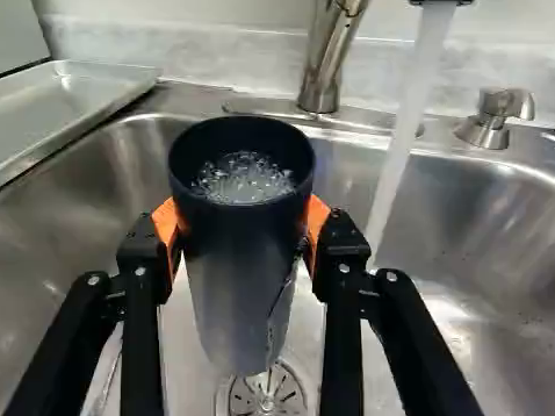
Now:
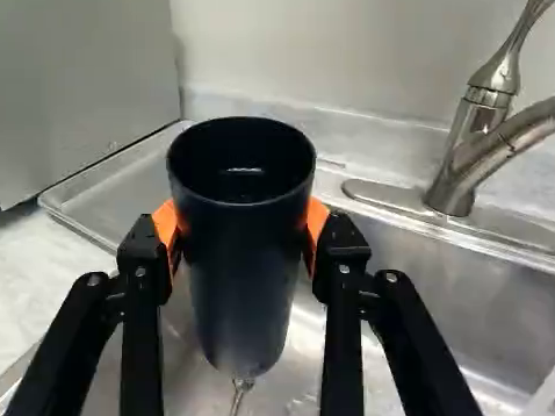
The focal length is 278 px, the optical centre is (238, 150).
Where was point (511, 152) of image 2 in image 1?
[349, 19]
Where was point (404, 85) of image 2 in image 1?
out of view
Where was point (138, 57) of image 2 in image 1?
out of view
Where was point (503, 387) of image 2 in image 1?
hidden
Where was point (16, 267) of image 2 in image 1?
out of view
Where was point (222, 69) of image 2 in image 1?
out of view
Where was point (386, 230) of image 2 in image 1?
hidden
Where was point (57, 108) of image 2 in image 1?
out of view
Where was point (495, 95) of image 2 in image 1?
out of view
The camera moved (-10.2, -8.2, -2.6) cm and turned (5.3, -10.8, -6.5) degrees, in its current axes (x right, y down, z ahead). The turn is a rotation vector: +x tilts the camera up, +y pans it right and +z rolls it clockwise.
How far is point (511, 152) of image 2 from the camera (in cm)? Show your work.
Match in image 1: (349, 19)
Lens distortion: too large to triangulate
Depth ~ 25.8 cm
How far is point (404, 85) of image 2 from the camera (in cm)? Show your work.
Match in image 1: out of view, so can't triangulate
Depth ~ 43.2 cm
